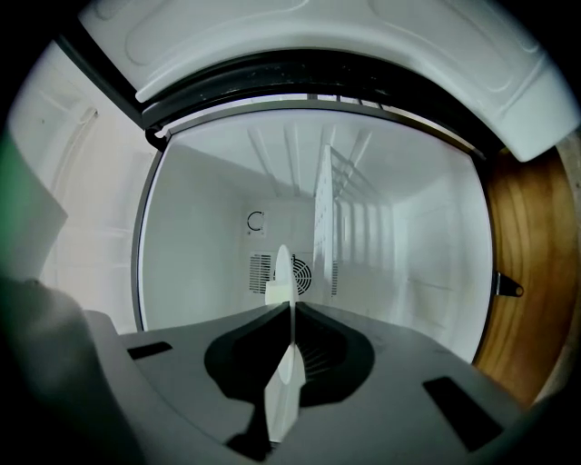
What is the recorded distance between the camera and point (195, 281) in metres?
0.200

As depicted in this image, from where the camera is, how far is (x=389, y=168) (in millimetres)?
177

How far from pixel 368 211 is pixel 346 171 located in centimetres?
14.8

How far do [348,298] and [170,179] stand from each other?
0.403 meters

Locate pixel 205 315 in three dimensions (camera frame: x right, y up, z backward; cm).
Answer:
(-16.3, -15.9, -21.3)

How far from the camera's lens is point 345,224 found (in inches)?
12.08

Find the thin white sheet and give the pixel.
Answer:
(324, 215)

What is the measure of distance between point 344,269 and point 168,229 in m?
0.339

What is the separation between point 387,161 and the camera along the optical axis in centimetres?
16.4

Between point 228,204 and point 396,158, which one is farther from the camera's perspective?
point 228,204

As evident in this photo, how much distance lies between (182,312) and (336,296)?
0.305 meters

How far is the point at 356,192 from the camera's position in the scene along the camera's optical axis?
0.263 metres

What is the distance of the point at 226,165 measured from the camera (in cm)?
20.7

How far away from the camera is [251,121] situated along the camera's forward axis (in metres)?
0.127

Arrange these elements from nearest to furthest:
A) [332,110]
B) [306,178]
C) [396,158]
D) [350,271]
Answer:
1. [332,110]
2. [396,158]
3. [306,178]
4. [350,271]

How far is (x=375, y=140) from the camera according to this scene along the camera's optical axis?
13.4 cm

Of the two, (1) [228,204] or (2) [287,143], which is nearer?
(2) [287,143]

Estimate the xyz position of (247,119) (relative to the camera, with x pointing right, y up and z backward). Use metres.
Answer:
(-0.049, 0.126, -0.125)
